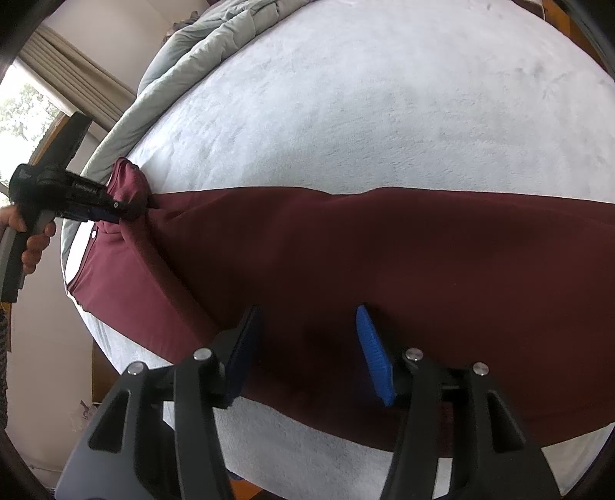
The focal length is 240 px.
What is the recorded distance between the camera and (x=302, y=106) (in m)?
0.255

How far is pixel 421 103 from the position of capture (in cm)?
17.2

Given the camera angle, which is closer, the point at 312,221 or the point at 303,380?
the point at 303,380

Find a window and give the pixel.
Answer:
[22, 111]

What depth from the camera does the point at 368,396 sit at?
0.376 feet

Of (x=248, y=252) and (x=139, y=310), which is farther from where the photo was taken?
(x=139, y=310)

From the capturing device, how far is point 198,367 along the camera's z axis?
0.225ft

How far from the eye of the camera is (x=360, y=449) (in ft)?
0.359

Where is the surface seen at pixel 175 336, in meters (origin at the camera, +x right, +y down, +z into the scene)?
(-0.128, 0.078, 0.190)

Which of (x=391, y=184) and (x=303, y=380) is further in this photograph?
(x=391, y=184)

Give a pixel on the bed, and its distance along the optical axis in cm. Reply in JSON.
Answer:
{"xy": [365, 115], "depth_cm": 19.7}

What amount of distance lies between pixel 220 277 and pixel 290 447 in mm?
144

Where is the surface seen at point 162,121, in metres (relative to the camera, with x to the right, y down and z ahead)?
(-0.468, -0.421, 0.556)

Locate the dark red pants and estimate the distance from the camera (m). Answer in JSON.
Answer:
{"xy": [346, 261], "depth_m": 0.146}

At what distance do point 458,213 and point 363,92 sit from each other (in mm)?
184

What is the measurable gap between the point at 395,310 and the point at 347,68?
0.325 m

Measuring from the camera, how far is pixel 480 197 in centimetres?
12.2

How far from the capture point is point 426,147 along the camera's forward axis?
0.154 metres

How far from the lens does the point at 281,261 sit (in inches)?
6.45
